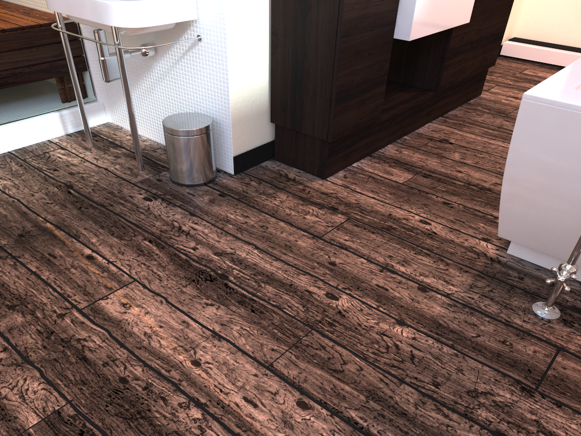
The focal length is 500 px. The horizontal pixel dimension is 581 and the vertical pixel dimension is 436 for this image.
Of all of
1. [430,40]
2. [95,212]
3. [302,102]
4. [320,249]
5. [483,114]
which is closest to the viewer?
[320,249]

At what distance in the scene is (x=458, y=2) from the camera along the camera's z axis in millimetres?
2431

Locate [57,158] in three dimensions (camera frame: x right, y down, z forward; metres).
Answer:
(-1.16, -0.40, 2.50)

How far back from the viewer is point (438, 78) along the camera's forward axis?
286 cm

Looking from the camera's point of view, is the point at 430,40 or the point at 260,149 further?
the point at 430,40

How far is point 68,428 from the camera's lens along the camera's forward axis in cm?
126

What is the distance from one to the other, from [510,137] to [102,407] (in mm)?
2575

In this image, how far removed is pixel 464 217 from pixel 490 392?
92 cm

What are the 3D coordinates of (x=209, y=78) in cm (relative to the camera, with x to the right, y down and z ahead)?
(-35, -70, 219)

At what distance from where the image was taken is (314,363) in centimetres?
145

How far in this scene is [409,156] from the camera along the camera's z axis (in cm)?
262

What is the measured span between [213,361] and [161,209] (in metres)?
0.89

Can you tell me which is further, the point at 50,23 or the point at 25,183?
the point at 50,23

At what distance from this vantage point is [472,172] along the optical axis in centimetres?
249

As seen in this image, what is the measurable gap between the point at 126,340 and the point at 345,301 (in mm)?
698

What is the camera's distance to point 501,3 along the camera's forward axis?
3.04 m

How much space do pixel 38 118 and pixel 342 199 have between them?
5.39 feet

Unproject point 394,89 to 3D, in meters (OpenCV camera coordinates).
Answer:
(0.60, -0.86, 2.91)

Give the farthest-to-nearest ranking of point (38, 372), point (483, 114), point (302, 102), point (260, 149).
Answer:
1. point (483, 114)
2. point (260, 149)
3. point (302, 102)
4. point (38, 372)

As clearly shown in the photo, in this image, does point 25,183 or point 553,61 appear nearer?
point 25,183

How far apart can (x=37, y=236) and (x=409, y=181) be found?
1.63 metres

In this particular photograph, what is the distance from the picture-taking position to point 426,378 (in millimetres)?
1412

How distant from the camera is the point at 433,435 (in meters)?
1.27
